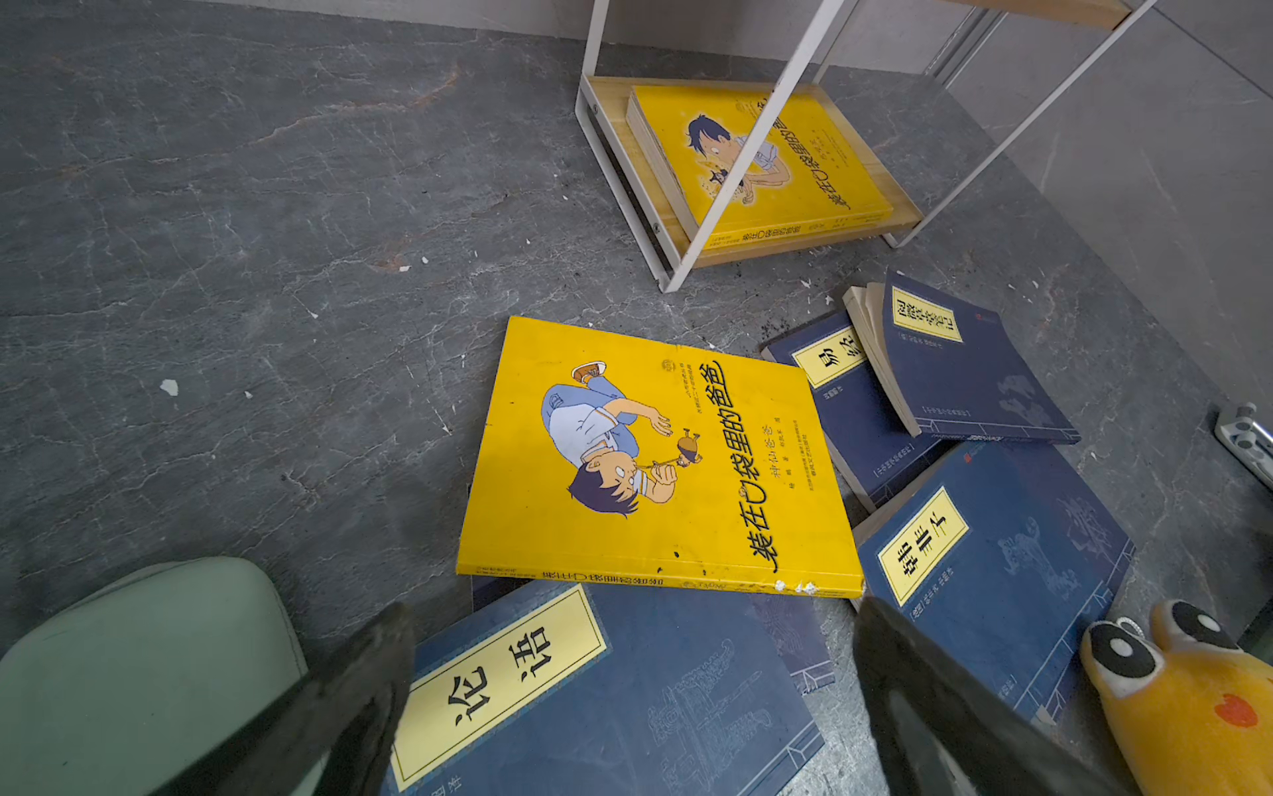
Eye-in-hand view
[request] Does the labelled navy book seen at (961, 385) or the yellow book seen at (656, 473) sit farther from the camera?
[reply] labelled navy book
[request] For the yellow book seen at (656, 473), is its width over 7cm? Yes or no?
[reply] yes
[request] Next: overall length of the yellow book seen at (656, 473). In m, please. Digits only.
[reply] 0.209
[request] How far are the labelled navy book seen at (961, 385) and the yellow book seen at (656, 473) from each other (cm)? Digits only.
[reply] 27.6
